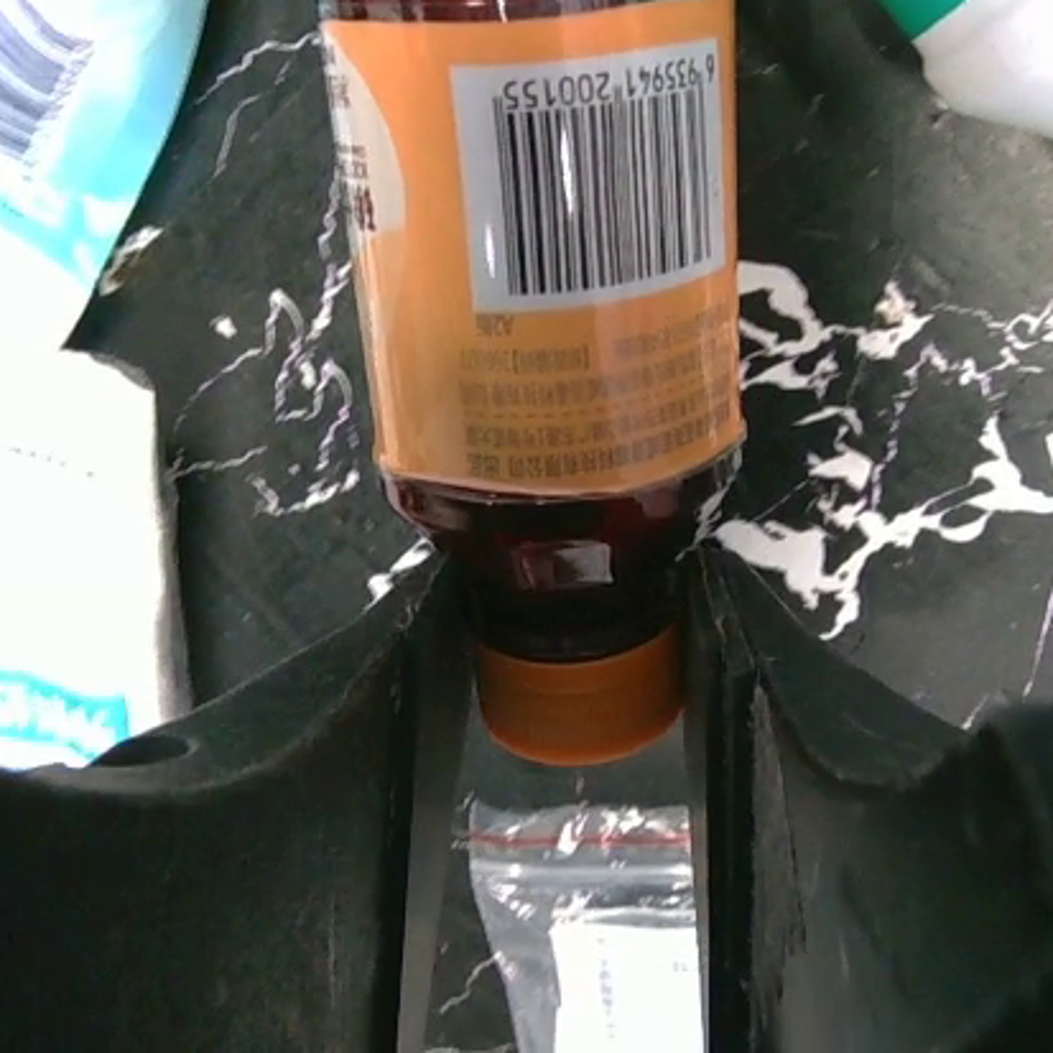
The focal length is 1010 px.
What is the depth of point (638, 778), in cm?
17.4
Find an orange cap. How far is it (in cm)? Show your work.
Position in the image: (597, 710)
Edge pixels: (484, 709), (682, 693)
Size in pixels = sqrt((682 - 484)^2 + (709 - 693)^2) = 199 px
True size: about 2.6 cm
Distance = focal length * true size / size in pixels = 1010 * 2.6 / 199 = 13.2 cm
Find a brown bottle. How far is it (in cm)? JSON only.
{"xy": [529, 26], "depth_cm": 9.3}
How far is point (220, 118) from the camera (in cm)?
14.4
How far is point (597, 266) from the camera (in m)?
0.102
